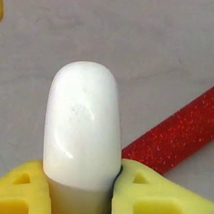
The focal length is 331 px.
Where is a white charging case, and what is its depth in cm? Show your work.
Location: (80, 117)
Endpoints: (44, 145), (120, 145)
Size in pixels = 120 - 44 = 76 px
Real size ≈ 1.9 cm
Depth = focal length × real size / size in pixels = 331 × 1.9 / 76 = 8.3 cm
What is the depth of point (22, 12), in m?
0.650
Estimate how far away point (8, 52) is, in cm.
57.1
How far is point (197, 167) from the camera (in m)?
0.307
